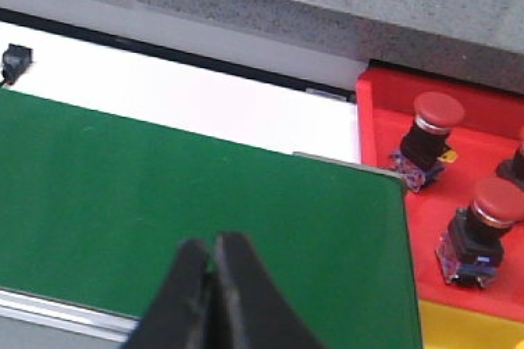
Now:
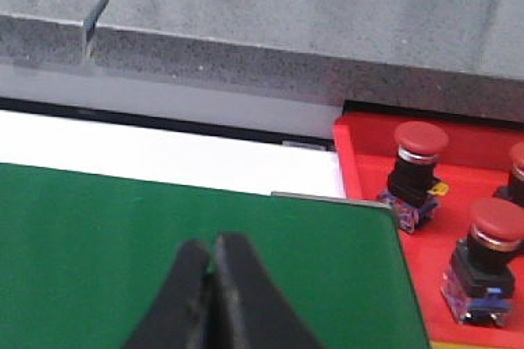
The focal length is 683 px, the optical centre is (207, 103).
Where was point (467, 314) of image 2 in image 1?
[455, 276]
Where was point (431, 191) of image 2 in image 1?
[441, 158]
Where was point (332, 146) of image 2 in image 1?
[353, 99]
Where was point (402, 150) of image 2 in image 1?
[419, 119]
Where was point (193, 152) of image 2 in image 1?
[221, 92]
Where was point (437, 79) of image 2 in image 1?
[462, 49]
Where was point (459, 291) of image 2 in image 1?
[451, 254]
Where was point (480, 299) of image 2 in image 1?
[469, 265]
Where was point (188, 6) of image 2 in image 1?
out of view
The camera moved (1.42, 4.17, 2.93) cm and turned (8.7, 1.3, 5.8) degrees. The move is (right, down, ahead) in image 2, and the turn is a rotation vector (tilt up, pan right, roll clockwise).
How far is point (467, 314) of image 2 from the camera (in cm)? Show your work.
Same point in image 1: (455, 276)
Lens distortion: small
Without the rotation = (455, 276) rotated by (-8.7, -1.3, -5.8) degrees = (471, 363)
Parallax in y = 363 − 314 = 49 px
Pixels from centre = 363 − 103 = 260 px
Depth = (focal length × move down − pixels from centre × move ahead) / parallax = (683 × 4.17 − 260 × 2.93) / 49 = (2848.11 − 761.8) / 49 = 2086.31 / 49 = 42.6 cm
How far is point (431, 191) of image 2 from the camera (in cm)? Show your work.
Same point in image 1: (441, 158)
Lens distortion: small
Without the rotation = (441, 158) rotated by (-8.7, -1.3, -5.8) degrees = (438, 240)
Parallax in y = 240 − 191 = 49 px
Pixels from centre = 240 − 103 = 137 px
Depth = (focal length × move down − pixels from centre × move ahead) / parallax = (683 × 4.17 − 137 × 2.93) / 49 = (2848.11 − 401.41) / 49 = 2446.7 / 49 = 49.9 cm
